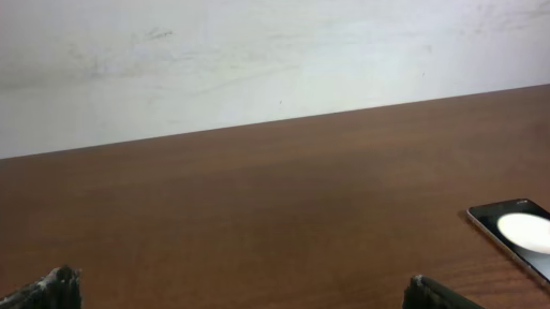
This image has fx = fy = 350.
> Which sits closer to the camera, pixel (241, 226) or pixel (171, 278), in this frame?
Pixel (171, 278)
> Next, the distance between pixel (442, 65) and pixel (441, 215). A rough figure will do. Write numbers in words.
Thirty-eight centimetres
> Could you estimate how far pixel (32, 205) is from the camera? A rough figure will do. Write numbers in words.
Forty-five centimetres
